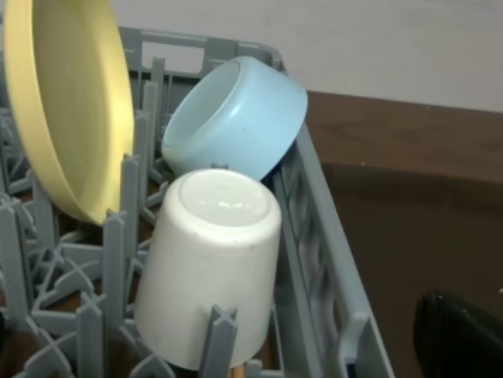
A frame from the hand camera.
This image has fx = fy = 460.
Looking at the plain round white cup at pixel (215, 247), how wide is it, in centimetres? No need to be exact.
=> 6
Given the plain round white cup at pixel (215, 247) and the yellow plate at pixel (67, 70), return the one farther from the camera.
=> yellow plate
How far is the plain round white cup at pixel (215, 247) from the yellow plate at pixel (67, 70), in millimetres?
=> 186
